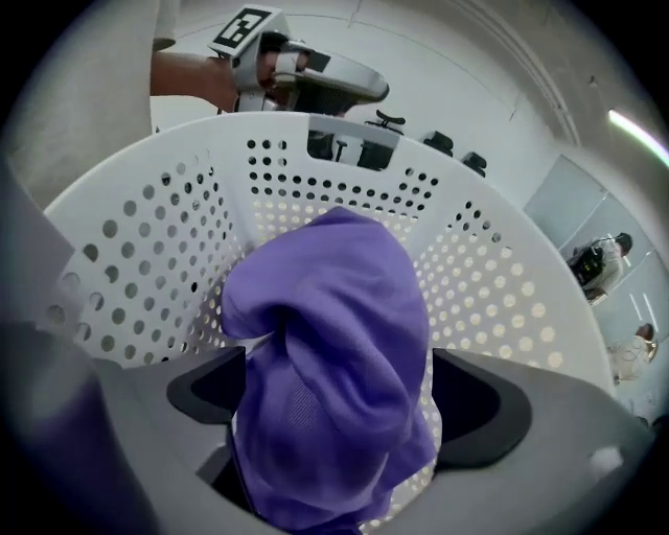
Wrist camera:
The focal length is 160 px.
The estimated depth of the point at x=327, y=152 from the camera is 1.55 metres.
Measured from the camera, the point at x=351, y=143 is 1.65 metres away.
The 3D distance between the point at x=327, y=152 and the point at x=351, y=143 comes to 0.38 metres.
